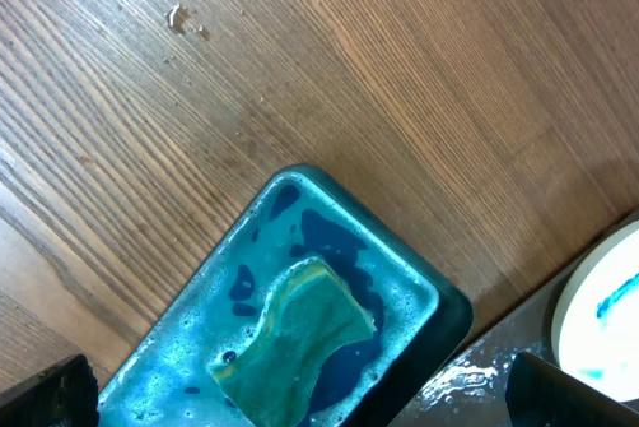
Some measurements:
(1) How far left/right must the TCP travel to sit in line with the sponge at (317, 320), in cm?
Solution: From here, 1.1 cm right.
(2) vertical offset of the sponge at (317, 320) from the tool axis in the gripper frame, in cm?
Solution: It's 11.6 cm down.
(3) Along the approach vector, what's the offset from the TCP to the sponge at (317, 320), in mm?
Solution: Estimated 168 mm.
